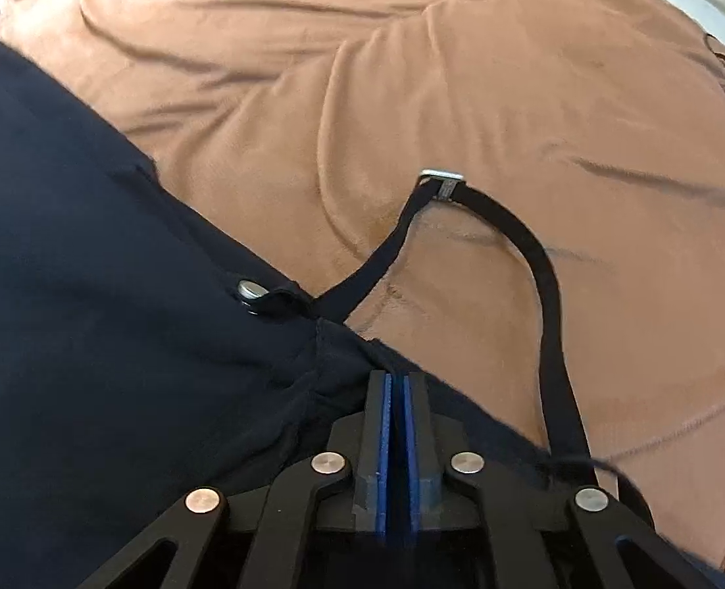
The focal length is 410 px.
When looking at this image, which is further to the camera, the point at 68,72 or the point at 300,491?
the point at 68,72

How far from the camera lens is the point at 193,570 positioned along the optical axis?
1.99 inches

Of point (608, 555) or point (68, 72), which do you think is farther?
point (68, 72)

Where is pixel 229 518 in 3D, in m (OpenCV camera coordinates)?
(-0.025, 0.041, 0.065)

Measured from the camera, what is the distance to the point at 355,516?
69 mm

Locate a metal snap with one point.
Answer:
[250,289]

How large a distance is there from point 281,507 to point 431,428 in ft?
0.123

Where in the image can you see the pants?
(38, 258)

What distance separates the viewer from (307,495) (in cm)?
6.9

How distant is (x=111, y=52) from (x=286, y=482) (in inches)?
15.08

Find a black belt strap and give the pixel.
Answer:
(545, 284)

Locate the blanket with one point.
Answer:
(466, 67)

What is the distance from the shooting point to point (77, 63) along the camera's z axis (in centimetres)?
26.3

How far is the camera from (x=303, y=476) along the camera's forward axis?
0.239ft

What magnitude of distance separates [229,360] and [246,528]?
63mm

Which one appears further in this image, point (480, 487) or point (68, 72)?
point (68, 72)

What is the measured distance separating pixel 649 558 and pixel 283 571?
5.8 cm

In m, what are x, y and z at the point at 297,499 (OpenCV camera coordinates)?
(-0.012, 0.037, 0.068)

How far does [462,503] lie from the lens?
70mm

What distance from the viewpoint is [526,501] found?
64 mm

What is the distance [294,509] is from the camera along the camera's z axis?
6.6 cm

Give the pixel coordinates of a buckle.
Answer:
(446,178)
